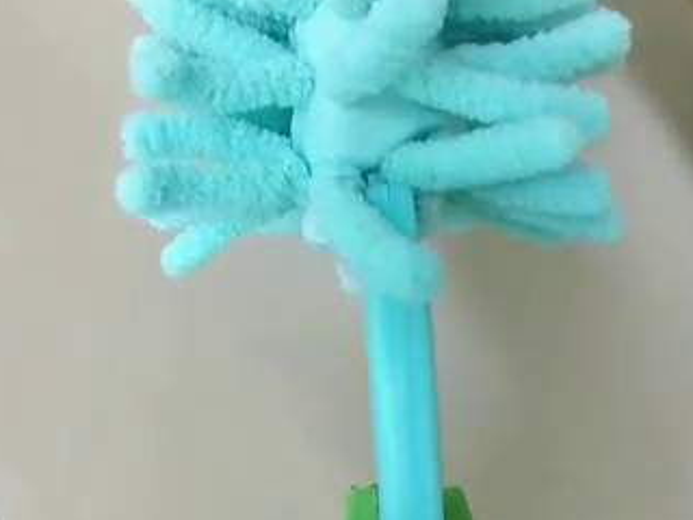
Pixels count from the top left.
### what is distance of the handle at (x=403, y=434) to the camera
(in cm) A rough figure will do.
11 centimetres.

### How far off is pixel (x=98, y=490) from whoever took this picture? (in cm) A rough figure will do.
36 centimetres.

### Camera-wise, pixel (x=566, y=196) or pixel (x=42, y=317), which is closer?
Pixel (x=566, y=196).

